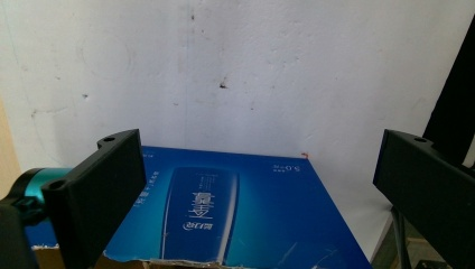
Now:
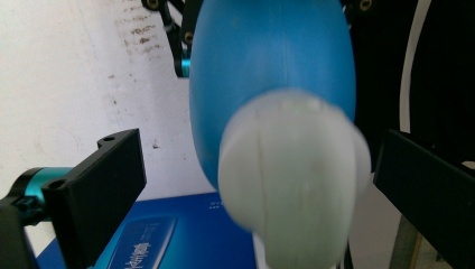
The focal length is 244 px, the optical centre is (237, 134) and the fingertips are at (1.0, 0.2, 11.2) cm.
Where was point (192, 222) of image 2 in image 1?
[256, 181]
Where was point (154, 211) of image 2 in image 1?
[207, 161]
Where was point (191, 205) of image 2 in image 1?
[250, 164]
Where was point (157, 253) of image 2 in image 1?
[227, 206]
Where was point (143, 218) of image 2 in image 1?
[196, 166]
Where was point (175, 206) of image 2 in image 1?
[231, 162]
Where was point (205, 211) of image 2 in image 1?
[269, 172]
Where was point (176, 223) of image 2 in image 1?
[239, 179]
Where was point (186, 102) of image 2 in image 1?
[277, 39]
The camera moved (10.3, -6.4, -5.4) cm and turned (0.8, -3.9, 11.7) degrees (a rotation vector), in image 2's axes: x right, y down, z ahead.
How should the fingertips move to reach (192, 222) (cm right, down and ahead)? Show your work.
Match in image 1: (256, 181)
Lens distortion: small
Corrected for the turn = (256, 181) rotated by (-0.8, 3.9, -11.7) degrees = (282, 178)
Shift in x = 282 − 192 = 90 px
Pixels from centre = 282 − 237 = 45 px
Depth = (focal length × move right − pixels from centre × move ahead) / shift = (244 × 10.3 − 45 × (-5.4)) / 90 = (2513.2 − (-243)) / 90 = 2756.2 / 90 = 30.6 cm
Right of the camera = (x − centre x) × depth / focal length = (192 − 237) × 30.6 / 244 = -5.6 cm
Down from the camera = (y − centre y) × depth / focal length = (222 − 134) × 30.6 / 244 = 11.0 cm
From the fingertips = (right, down, depth) − fingertips = (-5.6, 11.0, 30.6) − (1.0, 0.2, 11.2) = (-6.6, 10.8, 19.4) cm
Would the fingertips close on that exact spot? no
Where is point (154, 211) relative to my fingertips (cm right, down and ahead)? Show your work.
Match in image 1: (207, 161)
Lens distortion: small
Corrected for the turn = (207, 161) rotated by (-0.8, 3.9, -11.7) degrees = (230, 168)
Shift in x = 230 − 154 = 76 px
Pixels from centre = 230 − 237 = -7 px
Depth = (focal length × move right − pixels from centre × move ahead) / shift = (244 × 10.3 − (-7) × (-5.4)) / 76 = (2513.2 − 37.8) / 76 = 2475.4 / 76 = 32.6 cm
Right of the camera ≈ -11.2 cm
Down from the camera ≈ 10.3 cm
From the fingertips = (right, down, depth) − fingertips = (-11.2, 10.3, 32.6) − (1.0, 0.2, 11.2) = (-12.2, 10.1, 21.4) cm
Would the fingertips close on that exact spot? no
